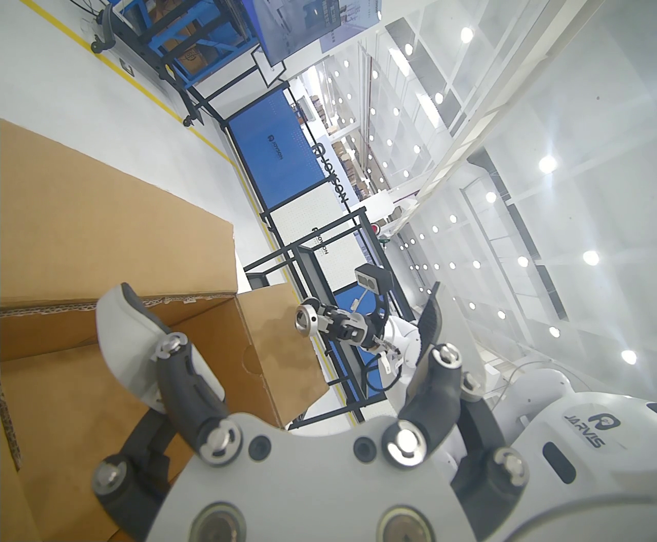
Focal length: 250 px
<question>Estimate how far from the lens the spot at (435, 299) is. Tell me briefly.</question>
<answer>The depth is 0.11 m.</answer>
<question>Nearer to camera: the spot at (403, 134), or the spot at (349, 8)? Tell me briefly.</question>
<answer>The spot at (349, 8) is closer to the camera.</answer>
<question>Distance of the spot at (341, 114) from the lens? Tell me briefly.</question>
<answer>5.34 m, roughly.</answer>
